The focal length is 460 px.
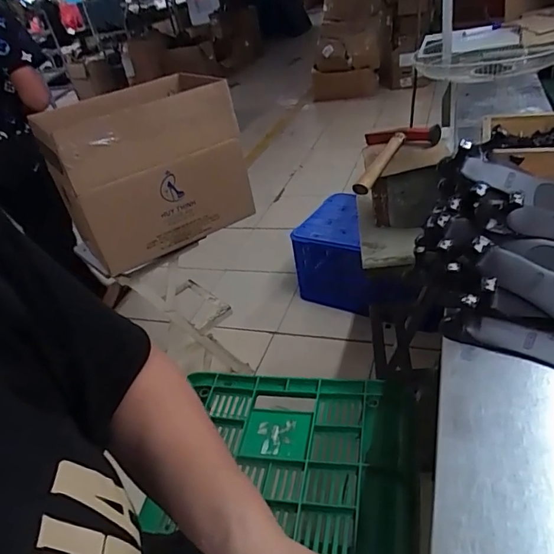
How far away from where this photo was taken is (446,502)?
1.210 ft

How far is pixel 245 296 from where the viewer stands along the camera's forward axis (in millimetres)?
2083

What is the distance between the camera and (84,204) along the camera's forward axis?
1.122 metres

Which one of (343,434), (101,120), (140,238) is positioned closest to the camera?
(343,434)

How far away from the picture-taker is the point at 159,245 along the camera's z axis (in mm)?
1232

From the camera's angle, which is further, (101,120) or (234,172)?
(234,172)

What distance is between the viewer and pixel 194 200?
125.3cm

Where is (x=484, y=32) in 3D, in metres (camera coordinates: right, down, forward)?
(0.787, -0.931, 1.751)

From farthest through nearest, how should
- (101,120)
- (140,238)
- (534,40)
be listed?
(534,40) → (140,238) → (101,120)

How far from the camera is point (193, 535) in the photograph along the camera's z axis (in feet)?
0.922

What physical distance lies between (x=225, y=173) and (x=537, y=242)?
88.5cm

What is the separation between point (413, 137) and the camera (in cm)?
90.4

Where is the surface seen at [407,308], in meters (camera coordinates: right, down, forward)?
(0.356, 0.086, 1.257)

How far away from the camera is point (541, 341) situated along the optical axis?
47.7cm

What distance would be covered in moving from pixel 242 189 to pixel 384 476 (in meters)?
0.887

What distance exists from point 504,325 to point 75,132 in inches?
38.10

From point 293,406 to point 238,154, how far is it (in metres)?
0.753

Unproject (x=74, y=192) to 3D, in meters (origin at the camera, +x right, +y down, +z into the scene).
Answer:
(-0.486, -0.204, 1.106)

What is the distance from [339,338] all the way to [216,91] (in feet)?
3.228

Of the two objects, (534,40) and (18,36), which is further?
(534,40)

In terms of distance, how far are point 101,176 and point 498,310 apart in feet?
3.076

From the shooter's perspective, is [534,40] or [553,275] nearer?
[553,275]

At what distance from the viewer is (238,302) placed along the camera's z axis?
6.714ft
